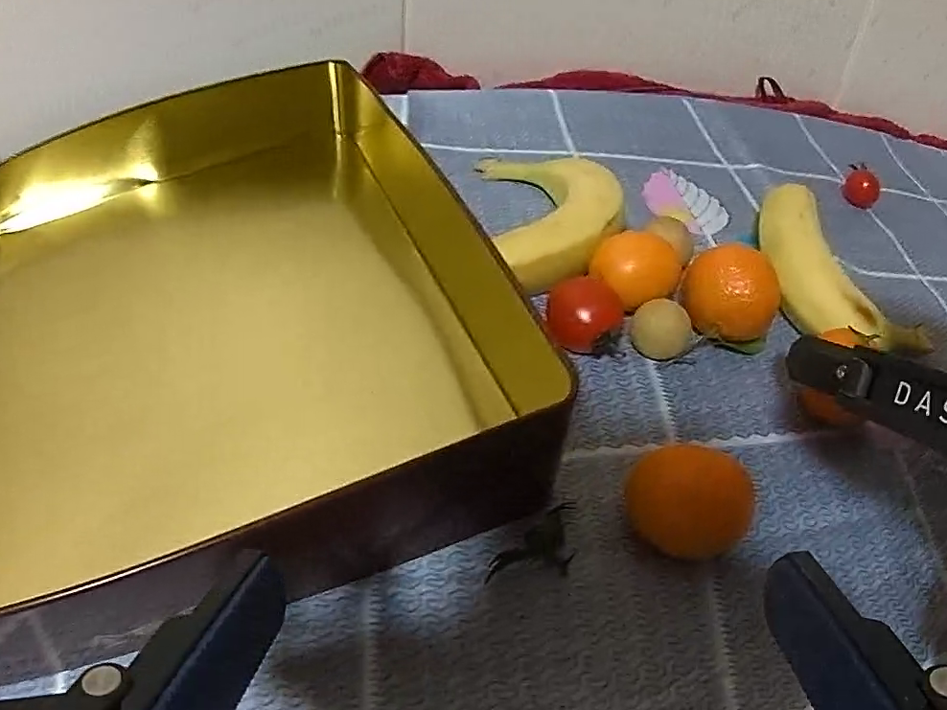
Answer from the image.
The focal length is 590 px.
Operator: in the frame, does the red tomato at x=586, y=312 sit left or right of the gold box at x=223, y=312?
Robot: right
Operator: Direction check: does moving the banana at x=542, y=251 to the gold box at x=223, y=312 mean going left or right in the image?
Robot: left
Operator: The small yellow-green round fruit at x=660, y=325 is where the gold box at x=223, y=312 has to end up. Which way does it move, left or right?
Robot: right
Operator: Is the measured width of the small yellow-green round fruit at x=660, y=325 above 1.1 cm? Yes or no?
Robot: Yes.
